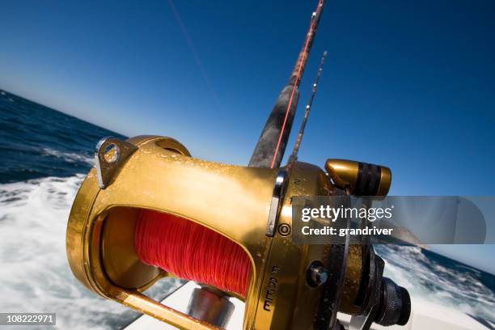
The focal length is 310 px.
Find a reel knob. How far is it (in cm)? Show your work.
Pixel: (393, 304)
Edges: (391, 280), (392, 324)
Size in the image = √((392 − 391)² + (324 − 280)²) = 44 px
Real size ≈ 2.2 cm
Depth = focal length × real size ÷ size in the image = 310 × 2.2 ÷ 44 = 15.5 cm
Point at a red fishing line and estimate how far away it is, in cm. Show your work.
Pixel: (192, 251)
Edges: (136, 226), (250, 277)
Size in the image = √((250 − 136)² + (277 − 226)²) = 125 px
Real size ≈ 7.1 cm
Depth = focal length × real size ÷ size in the image = 310 × 7.1 ÷ 125 = 17.6 cm
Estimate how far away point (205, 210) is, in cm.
12.6
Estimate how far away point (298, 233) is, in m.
0.122
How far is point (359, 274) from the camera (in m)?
0.135
